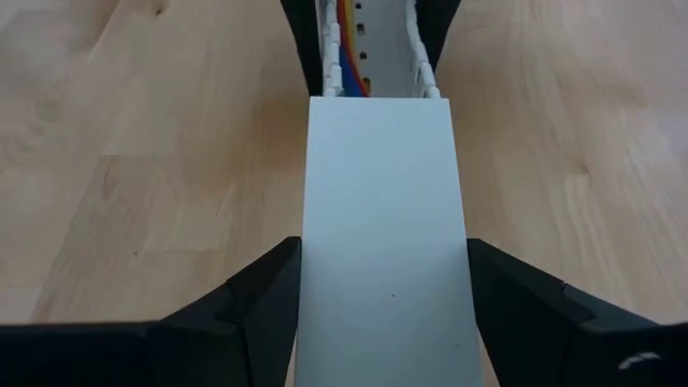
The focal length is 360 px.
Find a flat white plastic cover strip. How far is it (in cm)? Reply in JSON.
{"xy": [382, 216], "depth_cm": 10.8}
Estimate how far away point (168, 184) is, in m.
0.19
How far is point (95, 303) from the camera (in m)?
0.16
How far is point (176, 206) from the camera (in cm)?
18.1
